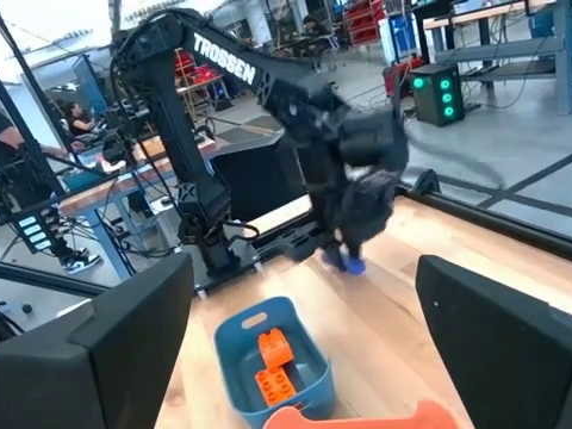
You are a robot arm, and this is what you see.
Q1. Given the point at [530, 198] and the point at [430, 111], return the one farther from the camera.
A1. the point at [430, 111]

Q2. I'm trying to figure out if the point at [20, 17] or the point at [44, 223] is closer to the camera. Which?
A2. the point at [44, 223]

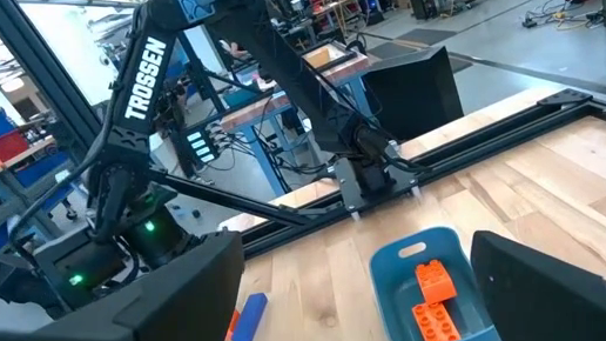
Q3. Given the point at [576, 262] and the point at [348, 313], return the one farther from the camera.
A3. the point at [348, 313]

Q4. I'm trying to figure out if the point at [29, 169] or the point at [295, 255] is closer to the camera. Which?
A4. the point at [295, 255]

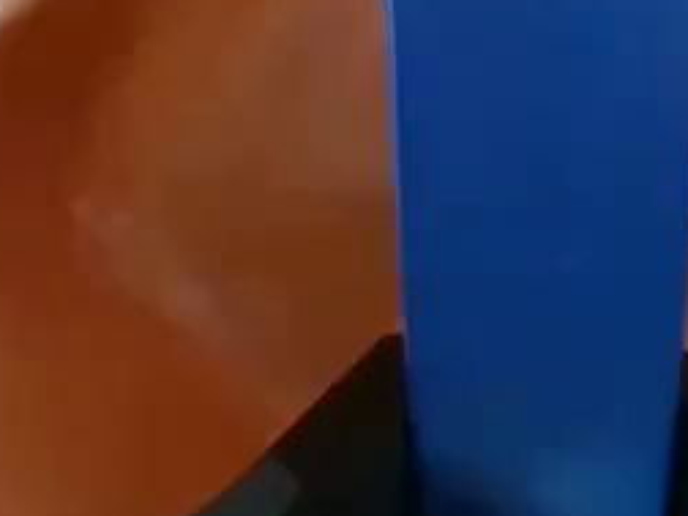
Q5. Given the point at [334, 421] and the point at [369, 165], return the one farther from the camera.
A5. the point at [369, 165]

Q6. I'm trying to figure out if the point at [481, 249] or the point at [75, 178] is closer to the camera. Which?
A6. the point at [481, 249]

